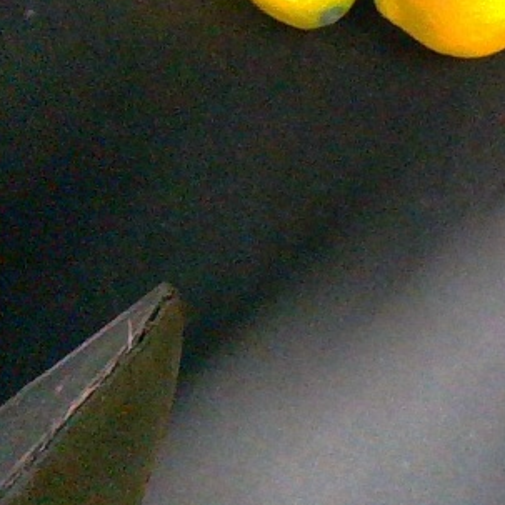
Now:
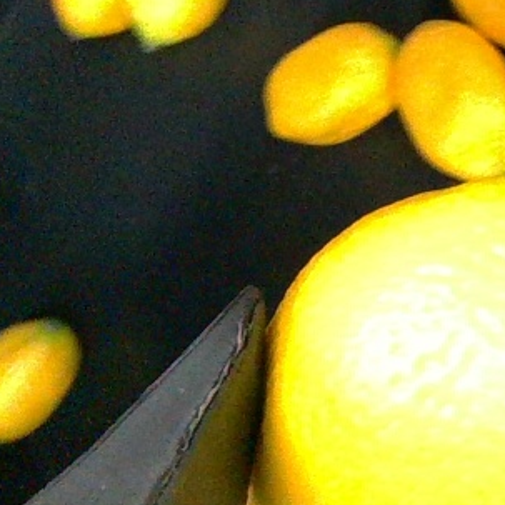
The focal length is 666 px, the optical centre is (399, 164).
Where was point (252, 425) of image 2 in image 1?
on the gripper
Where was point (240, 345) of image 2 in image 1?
on the gripper
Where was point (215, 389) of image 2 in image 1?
on the gripper
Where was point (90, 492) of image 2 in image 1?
on the gripper
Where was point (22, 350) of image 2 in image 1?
out of view
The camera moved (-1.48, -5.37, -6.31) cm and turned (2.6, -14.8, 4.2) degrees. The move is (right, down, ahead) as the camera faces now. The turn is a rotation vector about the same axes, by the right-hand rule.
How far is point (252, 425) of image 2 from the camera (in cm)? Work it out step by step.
Same point in image 1: it moves with the camera, so can't triangulate
Estimated depth ≈ 8.6 cm
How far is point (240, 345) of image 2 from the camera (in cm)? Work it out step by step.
Same point in image 1: it moves with the camera, so can't triangulate
Estimated depth ≈ 8.2 cm
